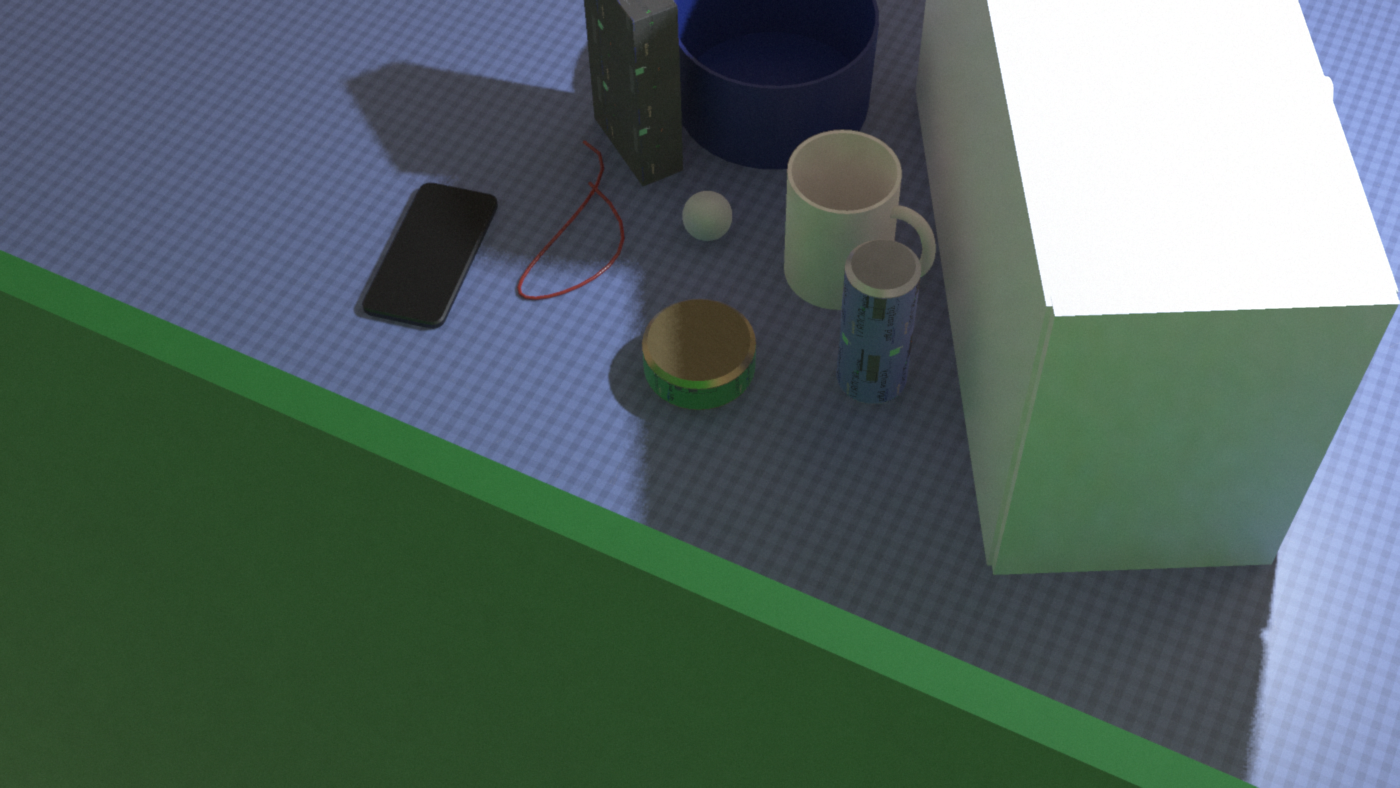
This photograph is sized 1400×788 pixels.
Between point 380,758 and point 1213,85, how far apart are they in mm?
675

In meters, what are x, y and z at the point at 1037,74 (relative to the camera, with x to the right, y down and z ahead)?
(0.213, -0.201, 1.103)

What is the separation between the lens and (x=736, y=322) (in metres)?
1.314

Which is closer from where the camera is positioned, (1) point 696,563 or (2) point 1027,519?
(1) point 696,563

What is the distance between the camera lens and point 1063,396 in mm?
1052

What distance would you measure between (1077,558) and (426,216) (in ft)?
1.919

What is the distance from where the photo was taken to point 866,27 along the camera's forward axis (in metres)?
1.464

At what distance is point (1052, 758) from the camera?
27.28 inches

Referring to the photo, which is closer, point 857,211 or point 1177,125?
point 1177,125

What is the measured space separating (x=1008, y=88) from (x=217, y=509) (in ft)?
1.779

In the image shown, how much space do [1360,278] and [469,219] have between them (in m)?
0.703

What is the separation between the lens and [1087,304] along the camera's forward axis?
3.257 feet

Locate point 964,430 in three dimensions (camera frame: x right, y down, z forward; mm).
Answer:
(196, 27, 1296)

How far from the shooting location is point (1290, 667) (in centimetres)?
117.8

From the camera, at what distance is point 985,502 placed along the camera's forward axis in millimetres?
1225

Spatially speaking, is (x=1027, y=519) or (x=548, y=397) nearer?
(x=1027, y=519)

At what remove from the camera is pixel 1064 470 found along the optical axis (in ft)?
3.669
